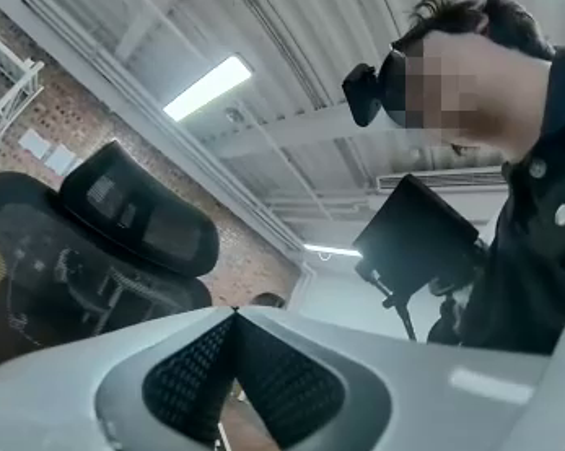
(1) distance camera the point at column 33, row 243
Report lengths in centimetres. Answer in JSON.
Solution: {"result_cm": 23.8}
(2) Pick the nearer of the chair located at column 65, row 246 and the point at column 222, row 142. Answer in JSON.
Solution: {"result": "chair located at column 65, row 246"}
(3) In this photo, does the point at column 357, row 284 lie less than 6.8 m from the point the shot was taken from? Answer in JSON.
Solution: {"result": true}
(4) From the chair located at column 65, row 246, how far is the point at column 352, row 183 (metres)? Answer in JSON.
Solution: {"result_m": 3.133}
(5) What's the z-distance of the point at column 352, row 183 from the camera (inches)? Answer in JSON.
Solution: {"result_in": 122.7}
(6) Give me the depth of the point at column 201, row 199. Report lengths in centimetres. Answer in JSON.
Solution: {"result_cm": 345.0}
